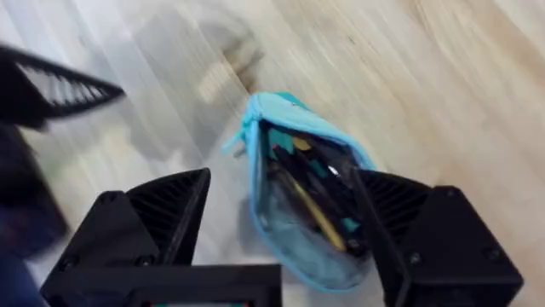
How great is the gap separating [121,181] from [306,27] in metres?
0.31

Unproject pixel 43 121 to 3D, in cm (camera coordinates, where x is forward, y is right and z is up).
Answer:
(21.7, -16.3, 1.9)

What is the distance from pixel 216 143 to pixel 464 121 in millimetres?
301

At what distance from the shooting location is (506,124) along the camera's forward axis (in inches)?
14.31

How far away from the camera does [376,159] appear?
37.2 cm

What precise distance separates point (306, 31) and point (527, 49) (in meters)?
0.27

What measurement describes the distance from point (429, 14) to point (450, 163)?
7.42 inches

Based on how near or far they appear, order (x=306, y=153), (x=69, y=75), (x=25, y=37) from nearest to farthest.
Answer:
(x=69, y=75) → (x=306, y=153) → (x=25, y=37)

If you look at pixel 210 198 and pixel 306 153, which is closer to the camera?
pixel 306 153

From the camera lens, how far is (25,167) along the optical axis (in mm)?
404

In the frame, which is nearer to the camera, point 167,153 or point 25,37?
point 167,153

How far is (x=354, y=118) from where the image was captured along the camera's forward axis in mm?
381

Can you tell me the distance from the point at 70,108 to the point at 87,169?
0.21 meters

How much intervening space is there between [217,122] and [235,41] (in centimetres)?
11.0

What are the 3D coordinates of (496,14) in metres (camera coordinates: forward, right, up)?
(0.383, 0.272, 0.165)

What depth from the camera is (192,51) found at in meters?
0.41

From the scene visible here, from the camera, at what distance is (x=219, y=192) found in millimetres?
388

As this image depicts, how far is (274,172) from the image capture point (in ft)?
1.18

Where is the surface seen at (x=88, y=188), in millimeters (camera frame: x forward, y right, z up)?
(407, -246, -52)

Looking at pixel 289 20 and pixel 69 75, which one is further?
pixel 289 20

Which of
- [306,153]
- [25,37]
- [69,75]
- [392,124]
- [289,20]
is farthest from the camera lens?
[25,37]

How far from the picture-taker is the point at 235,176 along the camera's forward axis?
1.273ft

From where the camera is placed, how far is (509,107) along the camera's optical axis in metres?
0.37
